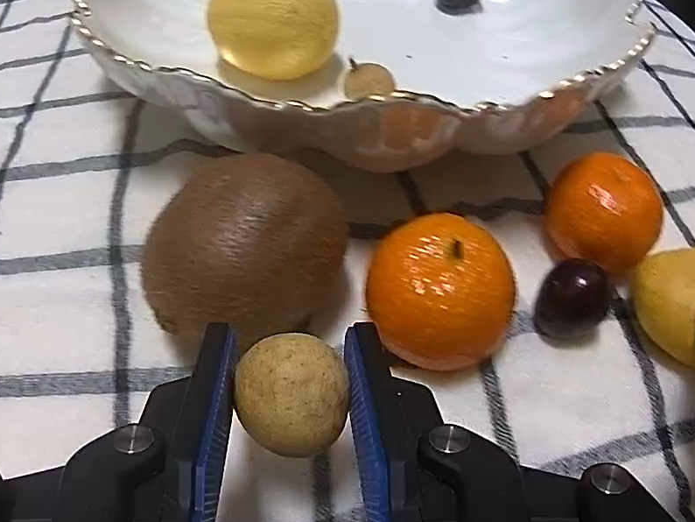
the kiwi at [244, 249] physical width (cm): 6
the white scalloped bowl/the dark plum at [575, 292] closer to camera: dark plum
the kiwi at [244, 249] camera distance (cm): 14
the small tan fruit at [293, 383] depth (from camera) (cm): 10
